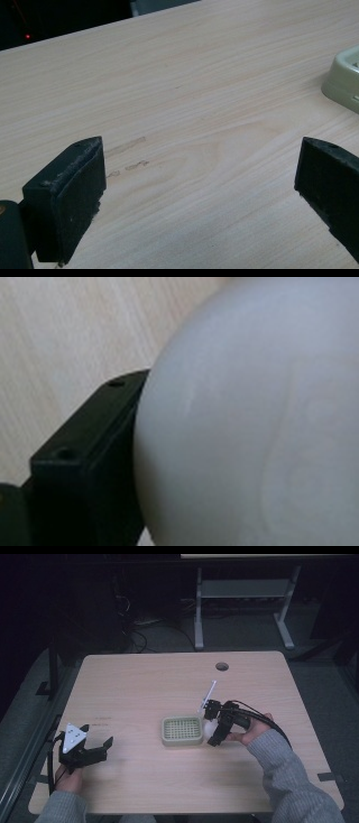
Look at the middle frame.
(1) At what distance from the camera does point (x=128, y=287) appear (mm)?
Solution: about 164 millimetres
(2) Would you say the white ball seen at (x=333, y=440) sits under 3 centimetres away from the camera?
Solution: no
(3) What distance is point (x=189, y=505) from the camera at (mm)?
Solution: about 72 millimetres
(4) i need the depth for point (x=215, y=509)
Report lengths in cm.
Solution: about 7.0 centimetres
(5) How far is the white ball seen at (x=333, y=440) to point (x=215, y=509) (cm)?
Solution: about 2.0 centimetres
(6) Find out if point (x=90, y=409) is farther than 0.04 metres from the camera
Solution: yes
